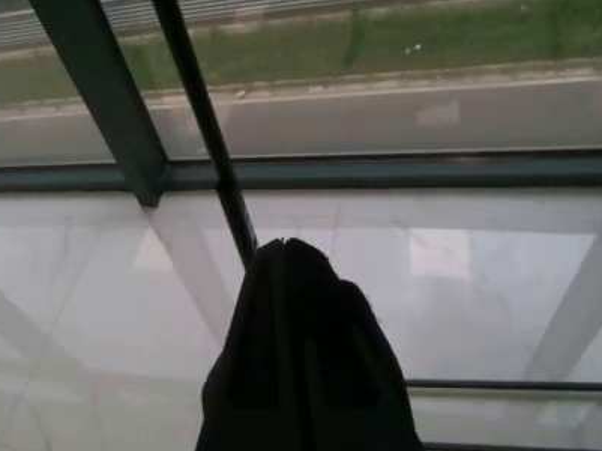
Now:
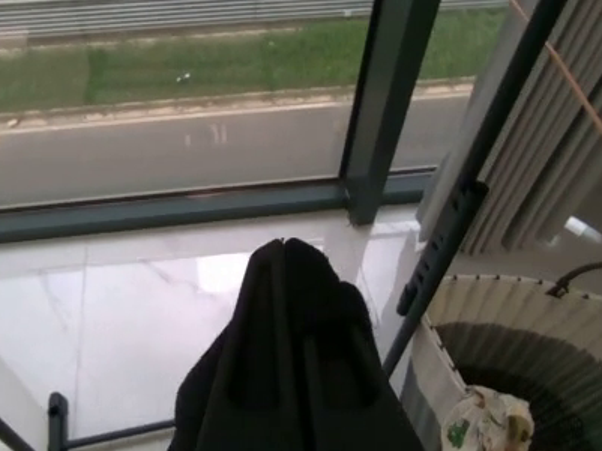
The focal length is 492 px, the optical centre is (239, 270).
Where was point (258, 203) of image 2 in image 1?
[534, 171]
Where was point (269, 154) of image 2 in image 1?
[557, 115]
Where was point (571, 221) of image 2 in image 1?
out of view
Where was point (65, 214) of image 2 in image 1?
[322, 167]
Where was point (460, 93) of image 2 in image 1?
out of view
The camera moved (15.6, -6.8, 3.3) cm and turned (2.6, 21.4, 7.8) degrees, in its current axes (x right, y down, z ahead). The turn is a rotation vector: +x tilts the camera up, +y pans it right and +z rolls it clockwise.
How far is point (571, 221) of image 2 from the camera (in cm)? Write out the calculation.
In image 1: out of view, so can't triangulate
Depth by eye ≈ 146.4 cm
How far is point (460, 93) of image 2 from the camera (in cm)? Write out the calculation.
In image 1: out of view, so can't triangulate
Depth by eye ≈ 128.4 cm
